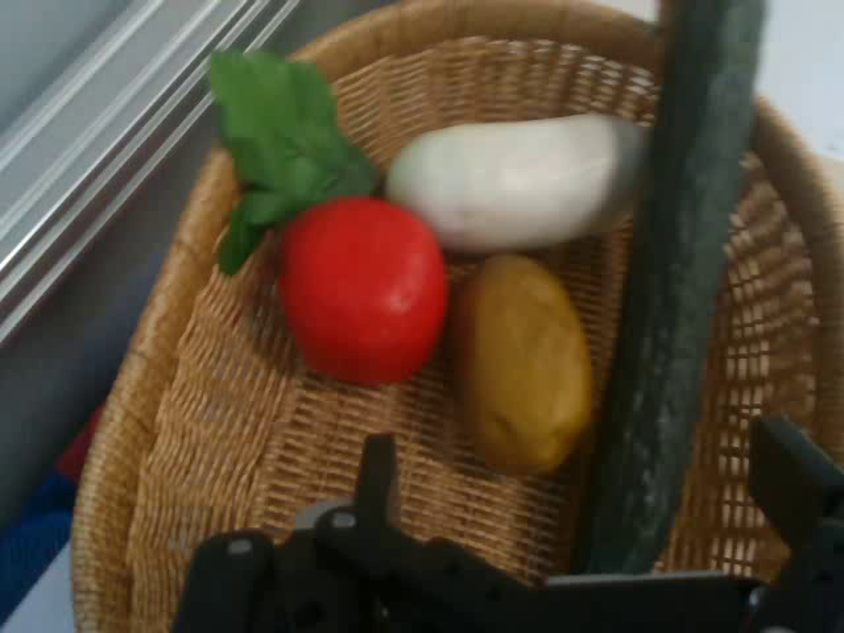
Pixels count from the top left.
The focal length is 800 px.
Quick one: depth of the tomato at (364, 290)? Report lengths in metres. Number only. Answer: 0.299
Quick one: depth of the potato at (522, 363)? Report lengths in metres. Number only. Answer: 0.299
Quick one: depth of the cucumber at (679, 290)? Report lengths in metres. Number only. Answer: 0.304
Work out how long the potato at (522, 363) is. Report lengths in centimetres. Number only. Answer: 8.9
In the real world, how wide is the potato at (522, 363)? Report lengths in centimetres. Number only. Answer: 5.2
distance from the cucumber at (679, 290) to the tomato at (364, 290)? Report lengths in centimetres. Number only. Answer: 12.0
